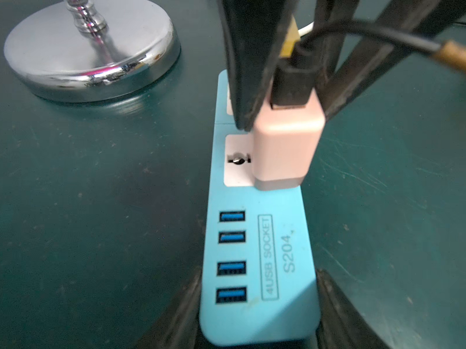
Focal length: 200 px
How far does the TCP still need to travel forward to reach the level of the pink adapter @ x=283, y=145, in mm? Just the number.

8

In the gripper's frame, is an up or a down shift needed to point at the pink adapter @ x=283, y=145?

up

